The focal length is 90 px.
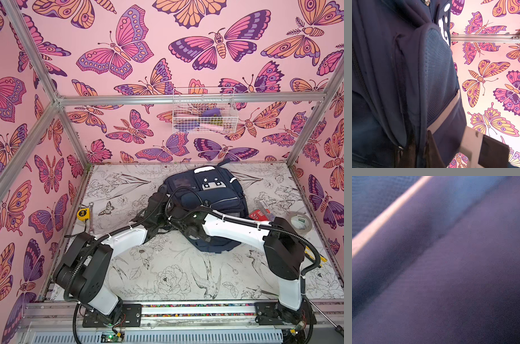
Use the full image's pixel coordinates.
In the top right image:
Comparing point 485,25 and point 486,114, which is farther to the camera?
point 486,114

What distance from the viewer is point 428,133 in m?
0.09

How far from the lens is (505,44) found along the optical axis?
0.67 metres

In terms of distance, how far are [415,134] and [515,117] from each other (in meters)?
0.72

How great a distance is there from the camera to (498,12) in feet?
1.65

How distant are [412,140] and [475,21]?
667mm

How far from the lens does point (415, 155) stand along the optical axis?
0.209 feet

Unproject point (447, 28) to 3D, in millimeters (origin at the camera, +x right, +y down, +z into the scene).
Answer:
(30, -150, 276)

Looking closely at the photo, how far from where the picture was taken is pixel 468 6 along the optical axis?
1.590 feet

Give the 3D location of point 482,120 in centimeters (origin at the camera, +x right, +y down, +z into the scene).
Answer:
(28.6, 21.1, 65.2)

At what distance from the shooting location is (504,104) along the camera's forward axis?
63.5 centimetres

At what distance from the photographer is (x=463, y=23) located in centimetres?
59.9

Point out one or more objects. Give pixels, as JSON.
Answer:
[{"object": "navy blue fabric backpack", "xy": [364, 87]}]

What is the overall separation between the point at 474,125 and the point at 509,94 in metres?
0.26

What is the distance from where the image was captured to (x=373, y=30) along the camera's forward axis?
64mm

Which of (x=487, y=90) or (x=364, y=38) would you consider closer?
(x=364, y=38)

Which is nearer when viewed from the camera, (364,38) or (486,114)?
(364,38)

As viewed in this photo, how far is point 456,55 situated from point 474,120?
0.44m
